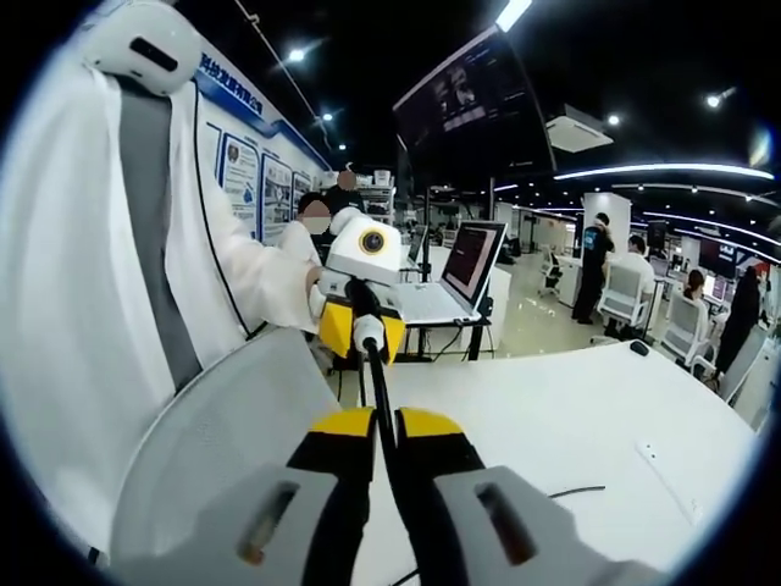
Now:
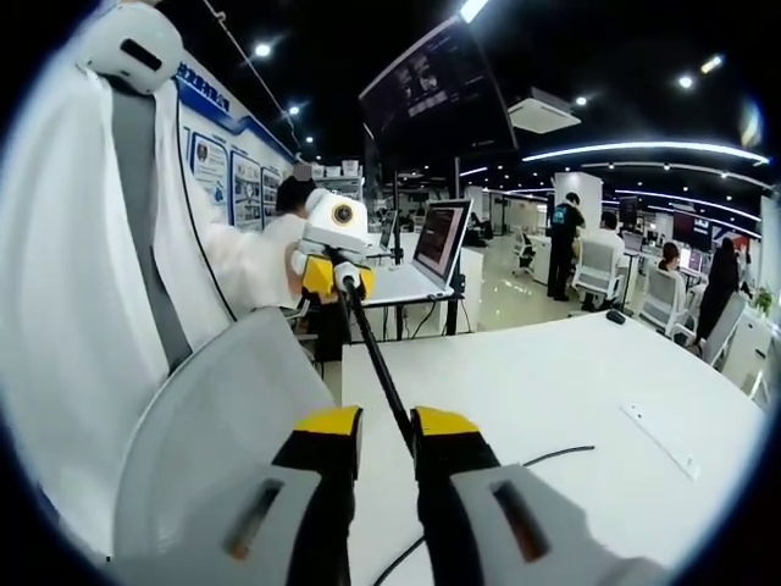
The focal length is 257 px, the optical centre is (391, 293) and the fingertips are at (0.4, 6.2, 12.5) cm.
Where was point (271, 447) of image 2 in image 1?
[284, 454]
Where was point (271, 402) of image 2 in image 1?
[285, 426]
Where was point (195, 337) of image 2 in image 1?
[206, 353]
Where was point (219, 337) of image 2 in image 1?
[231, 356]
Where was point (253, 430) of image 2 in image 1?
[263, 451]
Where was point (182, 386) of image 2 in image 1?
[190, 406]
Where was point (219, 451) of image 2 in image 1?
[225, 471]
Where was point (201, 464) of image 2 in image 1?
[206, 483]
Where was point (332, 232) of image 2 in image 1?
[359, 262]
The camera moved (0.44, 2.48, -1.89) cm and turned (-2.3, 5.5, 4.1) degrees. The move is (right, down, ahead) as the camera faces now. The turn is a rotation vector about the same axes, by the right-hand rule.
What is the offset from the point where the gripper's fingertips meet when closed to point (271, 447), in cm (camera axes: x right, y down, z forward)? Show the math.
Same point in image 1: (284, 454)
Lens distortion: too large to triangulate
Depth by eye ≈ 25.6 cm
Right of the camera ≈ -15.1 cm
Down from the camera ≈ 19.4 cm
From the fingertips = (right, down, depth) − fingertips = (-15.1, 19.4, 25.6) − (0.4, 6.2, 12.5) = (-15.5, 13.2, 13.1) cm
Is that point where the fingertips would close? no
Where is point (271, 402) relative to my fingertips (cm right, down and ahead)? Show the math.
Same point in image 1: (285, 426)
Lens distortion: too large to triangulate
Depth by eye ≈ 29.6 cm
Right of the camera ≈ -16.0 cm
Down from the camera ≈ 14.6 cm
From the fingertips = (right, down, depth) − fingertips = (-16.0, 14.6, 29.6) − (0.4, 6.2, 12.5) = (-16.4, 8.4, 17.1) cm
Is that point where the fingertips would close? no
